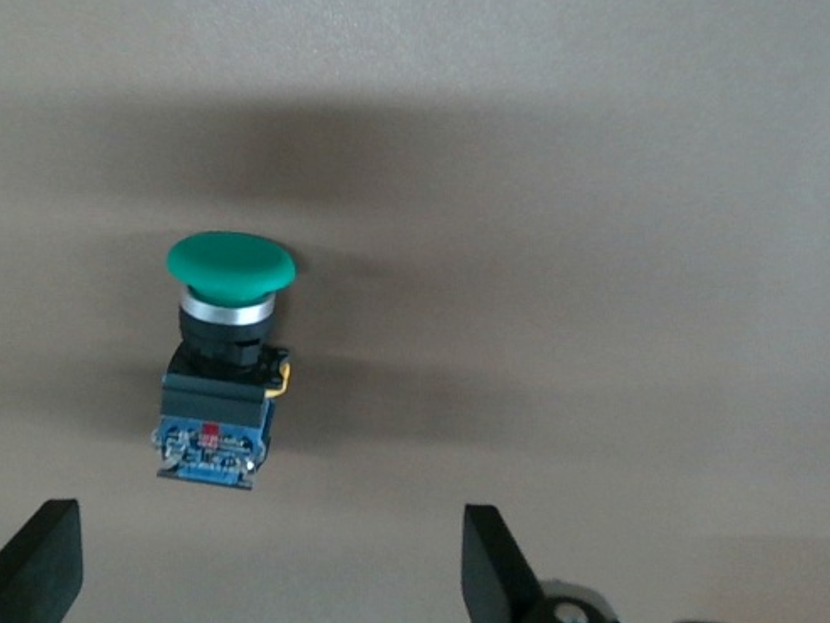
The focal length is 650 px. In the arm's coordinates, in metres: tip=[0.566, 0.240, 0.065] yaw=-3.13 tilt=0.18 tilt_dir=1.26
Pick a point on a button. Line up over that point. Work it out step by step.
Button: at (219, 357)
Spot straight below the gripper: (299, 394)
Error right in the image ≈ -0.022 m
Error up in the image ≈ 0.026 m
Image right, in the arm's axes = (cos(yaw), sin(yaw)) = (cos(-3.13), sin(-3.13)) = (-1.000, -0.012)
Image up, in the arm's axes = (-sin(yaw), cos(yaw)) = (0.012, -1.000)
Move = error right · image right + error up · image up = -0.022 · (-1.000, -0.012) + 0.026 · (0.012, -1.000) = (0.022, -0.026) m
New position = tip + move = (0.566, 0.240) + (0.022, -0.026) = (0.588, 0.214) m
Length of the move = √(0.022² + (-0.026)²) = 0.034 m
Lined up to begin with (within 0.02 m)? 0.034 ≥ 0.02, so no
